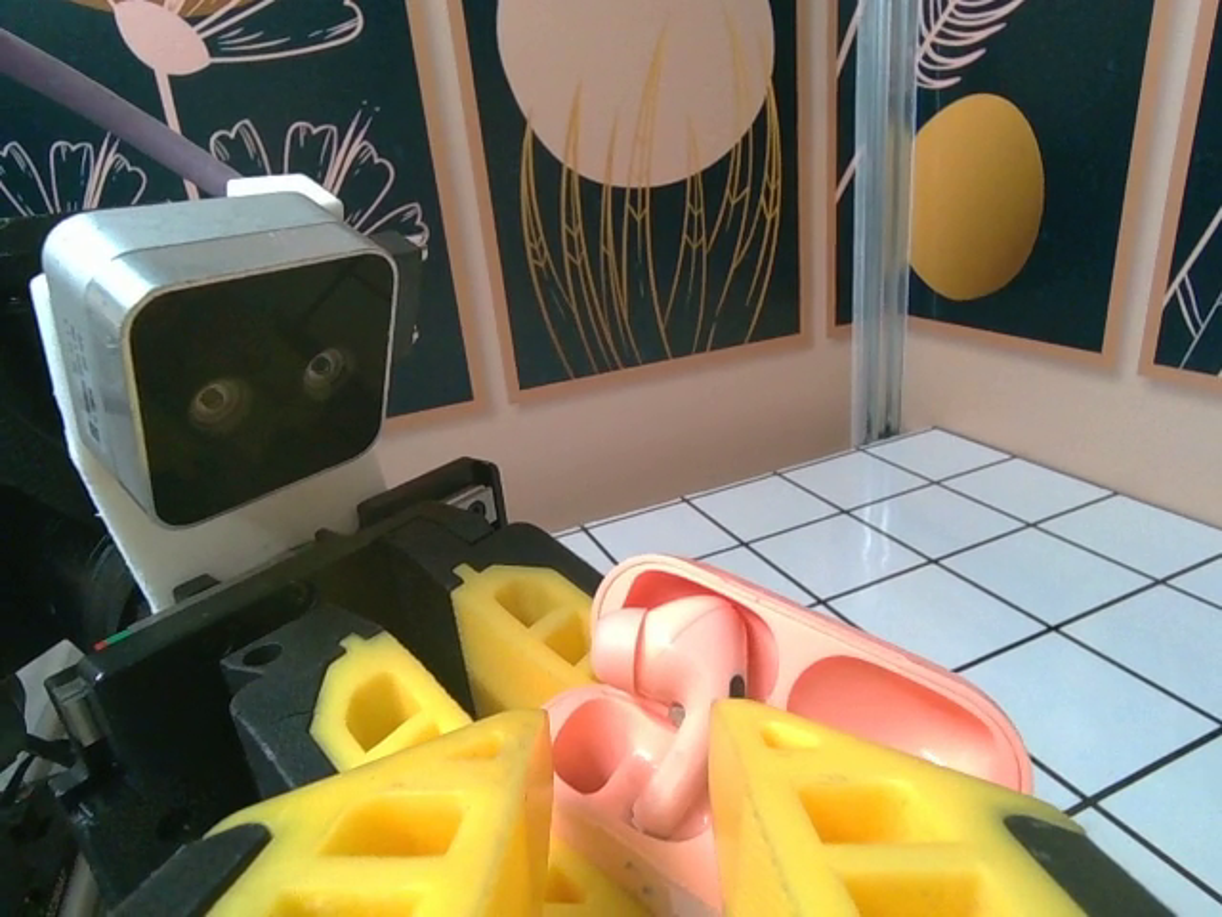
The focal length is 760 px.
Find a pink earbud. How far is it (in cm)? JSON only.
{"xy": [676, 654], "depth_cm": 9.9}
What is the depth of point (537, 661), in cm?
11.2
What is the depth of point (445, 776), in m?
0.072
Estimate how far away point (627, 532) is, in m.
0.649
